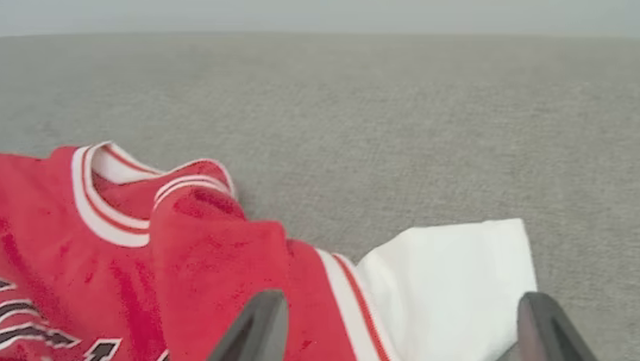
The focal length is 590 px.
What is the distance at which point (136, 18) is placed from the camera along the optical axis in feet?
2.63

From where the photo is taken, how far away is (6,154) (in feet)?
1.41

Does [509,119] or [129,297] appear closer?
[129,297]

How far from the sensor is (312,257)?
0.25 m

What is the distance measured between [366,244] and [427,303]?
58 mm

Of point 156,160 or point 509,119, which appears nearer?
point 509,119

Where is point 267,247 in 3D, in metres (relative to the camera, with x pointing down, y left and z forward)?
(0.028, 0.021, 0.247)

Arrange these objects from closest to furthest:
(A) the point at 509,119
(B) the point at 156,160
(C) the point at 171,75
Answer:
1. (A) the point at 509,119
2. (B) the point at 156,160
3. (C) the point at 171,75

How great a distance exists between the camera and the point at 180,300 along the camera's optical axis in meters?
0.24

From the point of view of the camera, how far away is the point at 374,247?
11.06 inches

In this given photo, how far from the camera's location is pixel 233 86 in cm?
43.4

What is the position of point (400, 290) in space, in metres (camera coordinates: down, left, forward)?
(0.046, -0.034, 0.245)

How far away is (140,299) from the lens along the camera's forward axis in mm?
293

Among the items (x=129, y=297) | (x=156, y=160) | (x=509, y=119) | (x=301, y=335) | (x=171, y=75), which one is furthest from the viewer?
(x=171, y=75)

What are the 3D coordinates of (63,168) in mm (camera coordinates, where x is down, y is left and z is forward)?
(-6, 149, 370)

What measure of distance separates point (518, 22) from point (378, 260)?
1.462 ft

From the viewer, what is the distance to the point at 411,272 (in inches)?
9.61

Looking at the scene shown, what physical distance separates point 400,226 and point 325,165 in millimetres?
69

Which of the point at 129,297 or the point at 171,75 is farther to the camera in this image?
the point at 171,75

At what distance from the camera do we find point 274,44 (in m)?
0.49

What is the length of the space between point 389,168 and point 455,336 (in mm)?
124

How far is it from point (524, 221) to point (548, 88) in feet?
0.40

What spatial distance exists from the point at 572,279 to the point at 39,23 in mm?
830
